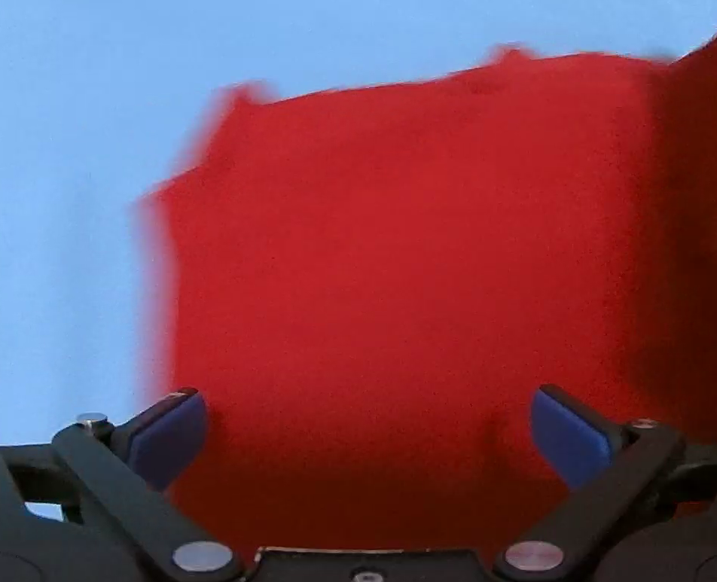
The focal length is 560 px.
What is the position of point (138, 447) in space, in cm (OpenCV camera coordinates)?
(-4.5, 3.2, 10.6)

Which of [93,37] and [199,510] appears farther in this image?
[93,37]

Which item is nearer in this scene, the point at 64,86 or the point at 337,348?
the point at 337,348

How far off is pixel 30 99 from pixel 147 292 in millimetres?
147

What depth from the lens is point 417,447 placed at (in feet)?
0.628

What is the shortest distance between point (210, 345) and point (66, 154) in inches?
5.14

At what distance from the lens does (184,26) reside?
28.9cm

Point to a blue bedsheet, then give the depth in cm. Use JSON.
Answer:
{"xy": [148, 9], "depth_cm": 29.4}

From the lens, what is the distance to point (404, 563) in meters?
0.063

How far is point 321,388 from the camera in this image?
201 millimetres

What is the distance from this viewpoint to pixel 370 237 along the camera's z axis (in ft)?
0.739

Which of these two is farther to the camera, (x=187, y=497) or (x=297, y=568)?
(x=187, y=497)

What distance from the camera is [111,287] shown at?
219 mm

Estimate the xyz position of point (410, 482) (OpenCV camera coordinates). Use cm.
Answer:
(1.8, 6.6, 18.5)

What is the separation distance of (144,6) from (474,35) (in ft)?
0.668

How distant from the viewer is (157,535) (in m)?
0.066

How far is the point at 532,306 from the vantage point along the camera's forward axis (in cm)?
21.2

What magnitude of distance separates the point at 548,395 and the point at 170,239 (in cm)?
16.7
